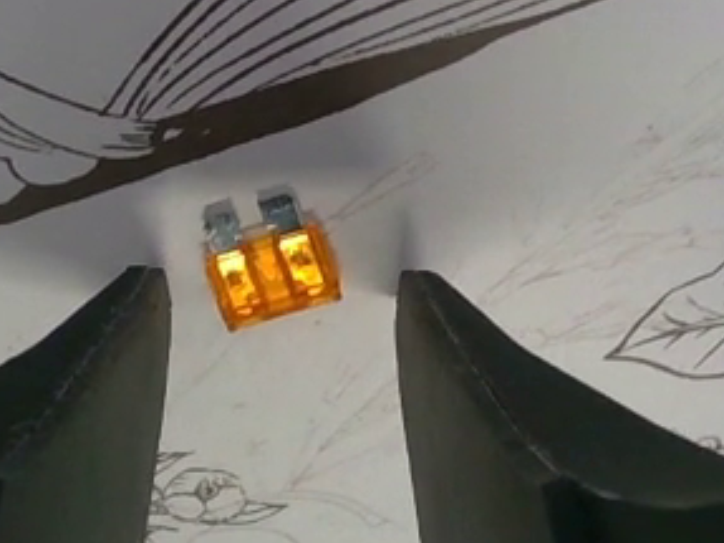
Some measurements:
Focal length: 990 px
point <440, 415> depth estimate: 0.11 m
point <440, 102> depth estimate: 0.14 m
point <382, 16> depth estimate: 0.13 m
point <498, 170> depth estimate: 0.15 m
